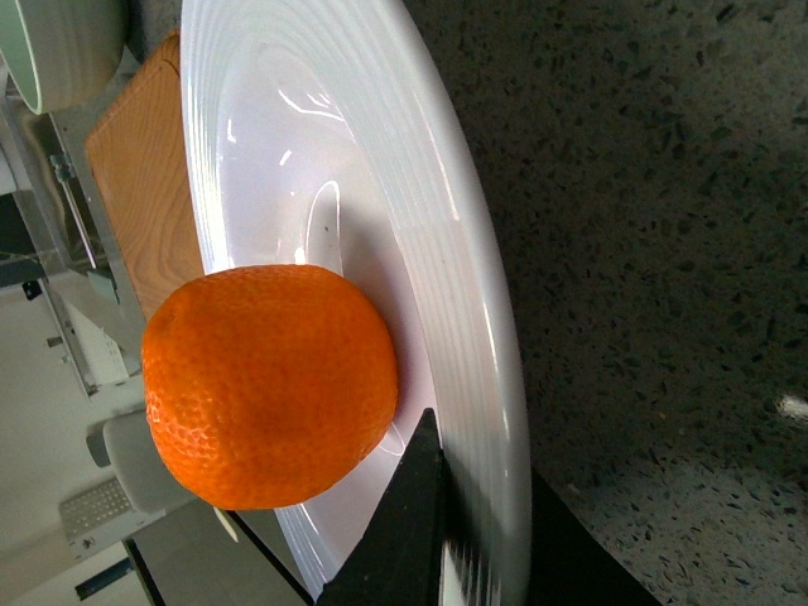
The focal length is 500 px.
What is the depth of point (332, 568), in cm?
18.5
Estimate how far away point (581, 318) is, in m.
0.111
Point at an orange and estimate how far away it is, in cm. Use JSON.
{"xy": [267, 384], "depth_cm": 12.2}
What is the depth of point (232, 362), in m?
0.121
